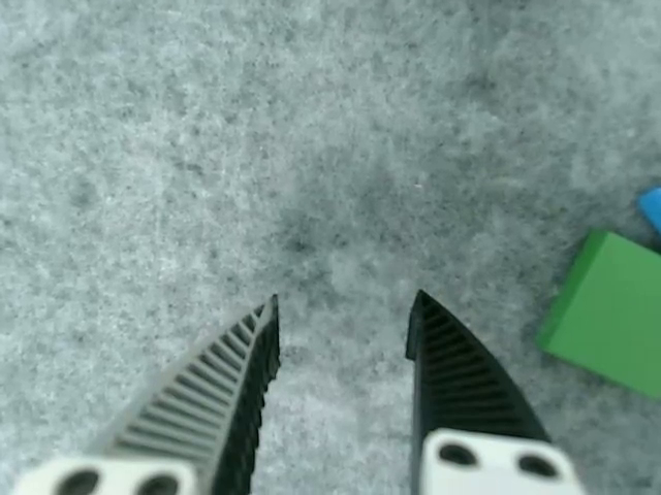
Q1. please estimate depth for point <458, 419>
No need to be exact.
A1. 8 centimeters

Q2. What's the distance from my viewpoint to point <220, 255>? No need to be exact.
A2. 13 centimeters

Q3. What's the z-distance of point <607, 190> from the camera? No need to be exact.
A3. 12 centimeters

Q4. the depth at point <304, 353>? No need to be exact.
A4. 13 centimeters

Q5. Check: point <153, 186> nearer than 7 centimeters to camera? Reply YES or NO.
A5. NO

